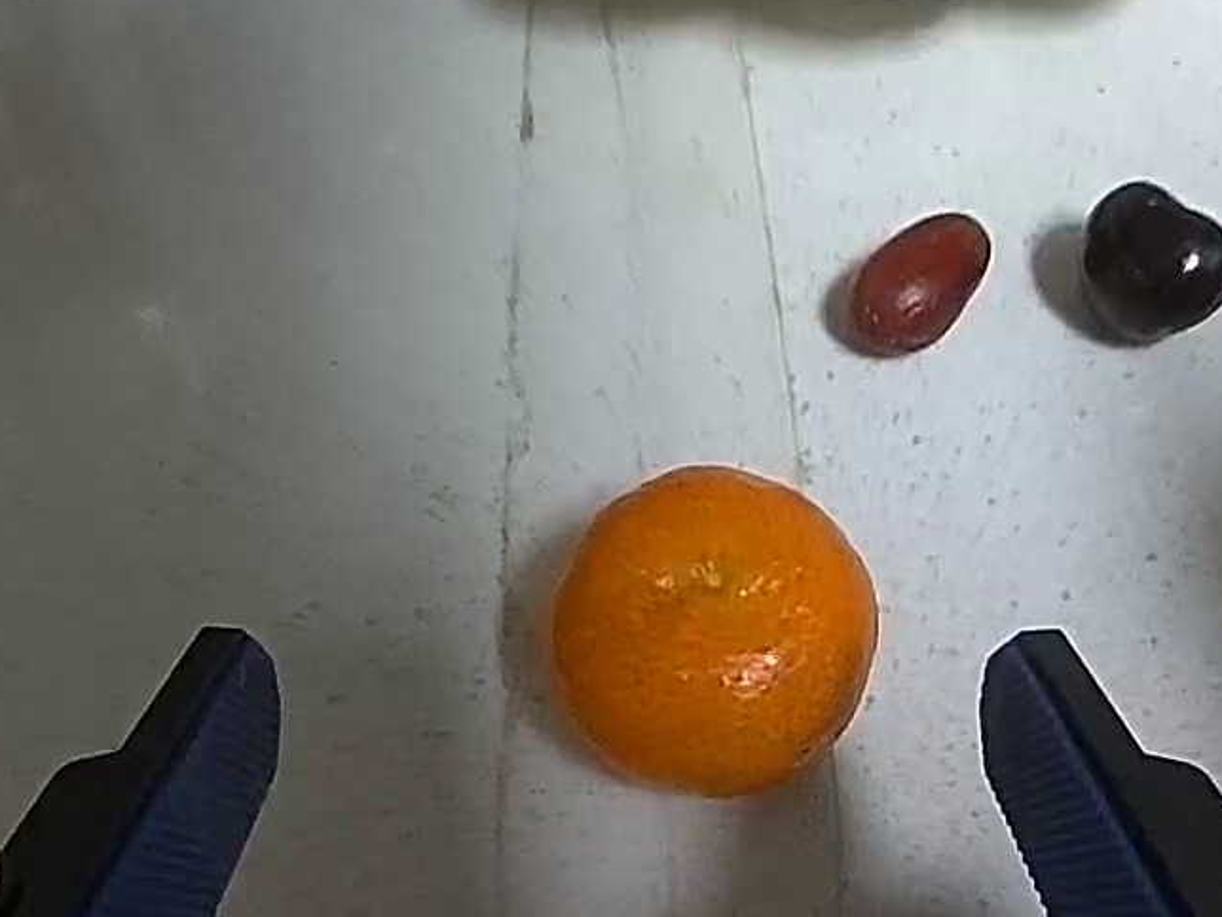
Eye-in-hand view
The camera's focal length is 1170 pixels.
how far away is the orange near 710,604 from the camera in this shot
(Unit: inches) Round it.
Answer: 5
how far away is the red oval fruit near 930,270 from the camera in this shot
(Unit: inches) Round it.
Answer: 8
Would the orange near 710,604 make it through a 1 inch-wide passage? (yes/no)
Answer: No.
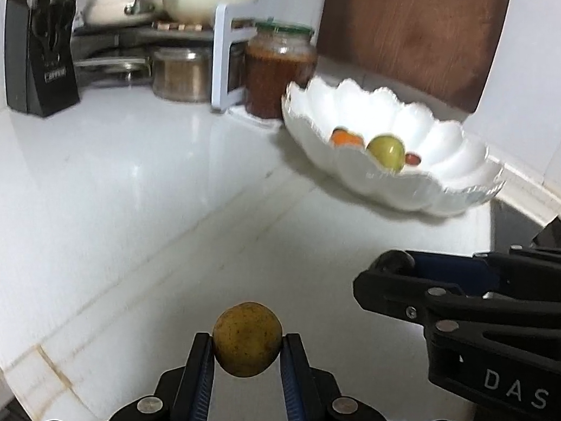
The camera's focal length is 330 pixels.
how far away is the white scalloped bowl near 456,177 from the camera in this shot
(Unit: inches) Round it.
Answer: 14
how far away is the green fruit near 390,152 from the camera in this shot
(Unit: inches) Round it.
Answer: 13
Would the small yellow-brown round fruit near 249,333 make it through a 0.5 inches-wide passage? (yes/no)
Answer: No.
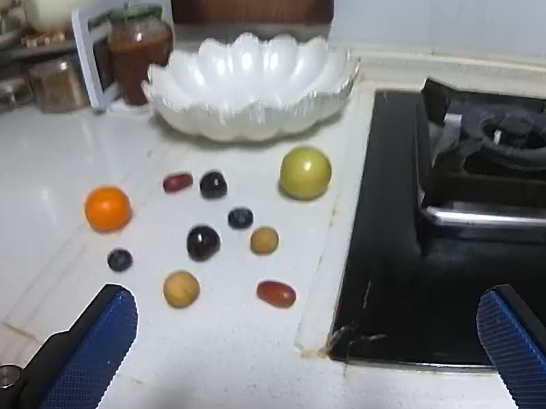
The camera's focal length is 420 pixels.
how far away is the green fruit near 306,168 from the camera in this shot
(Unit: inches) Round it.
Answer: 15
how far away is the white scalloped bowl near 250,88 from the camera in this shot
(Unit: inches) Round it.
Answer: 25
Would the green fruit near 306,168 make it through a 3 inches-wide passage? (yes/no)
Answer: Yes.
